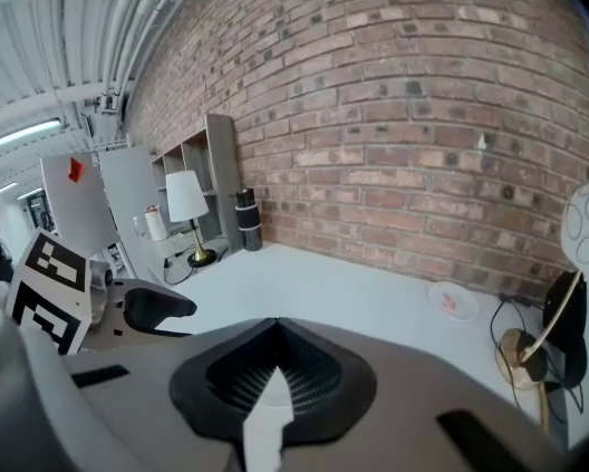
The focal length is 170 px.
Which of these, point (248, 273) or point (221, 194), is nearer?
point (248, 273)

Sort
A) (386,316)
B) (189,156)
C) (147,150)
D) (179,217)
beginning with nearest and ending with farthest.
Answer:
(386,316) → (179,217) → (189,156) → (147,150)

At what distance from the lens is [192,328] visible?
1.096ft

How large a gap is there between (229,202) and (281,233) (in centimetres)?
26.5

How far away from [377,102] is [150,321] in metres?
0.648

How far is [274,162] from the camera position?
1.974 feet

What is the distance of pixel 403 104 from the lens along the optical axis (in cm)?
32.8

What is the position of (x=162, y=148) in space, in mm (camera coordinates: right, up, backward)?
(-1144, 779, -1135)

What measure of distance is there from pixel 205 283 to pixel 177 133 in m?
1.096

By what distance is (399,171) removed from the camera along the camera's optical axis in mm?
402

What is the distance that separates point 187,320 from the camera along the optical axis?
355mm

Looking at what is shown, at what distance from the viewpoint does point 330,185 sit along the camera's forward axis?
524 mm

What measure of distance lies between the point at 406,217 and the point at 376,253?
0.148m

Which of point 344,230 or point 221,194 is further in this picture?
point 221,194

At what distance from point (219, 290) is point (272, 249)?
29.1 centimetres

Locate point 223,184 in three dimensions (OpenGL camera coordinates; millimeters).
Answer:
(-292, 216, -651)

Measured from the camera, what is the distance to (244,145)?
0.645m

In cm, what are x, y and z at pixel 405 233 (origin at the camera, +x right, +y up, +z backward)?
(32.0, 0.7, -44.9)

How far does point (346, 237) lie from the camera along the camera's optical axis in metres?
0.558

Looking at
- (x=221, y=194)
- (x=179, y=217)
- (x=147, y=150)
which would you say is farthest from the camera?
(x=147, y=150)

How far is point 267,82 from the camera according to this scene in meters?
0.480

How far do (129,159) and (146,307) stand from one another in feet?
5.719

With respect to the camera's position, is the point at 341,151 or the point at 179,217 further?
the point at 179,217
